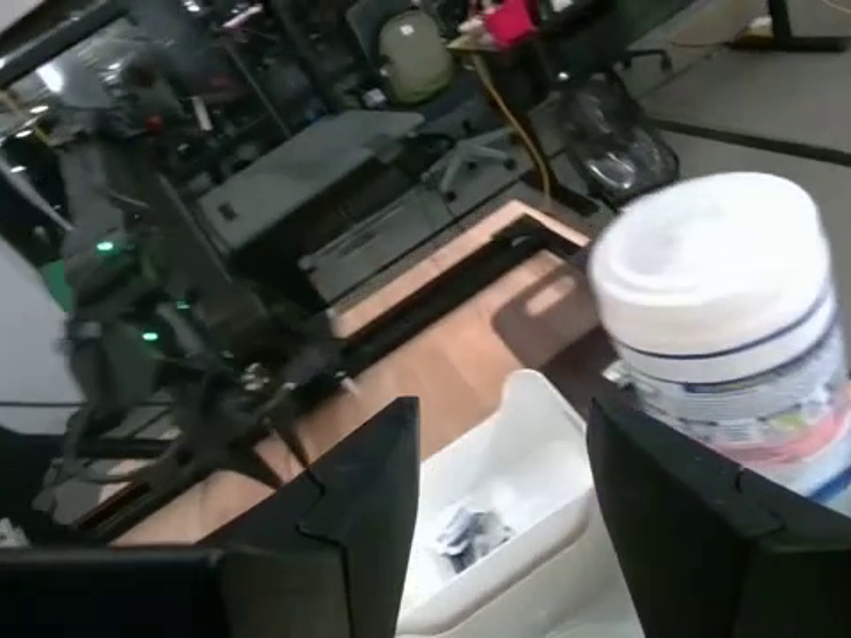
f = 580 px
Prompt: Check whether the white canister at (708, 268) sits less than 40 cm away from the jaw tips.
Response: yes

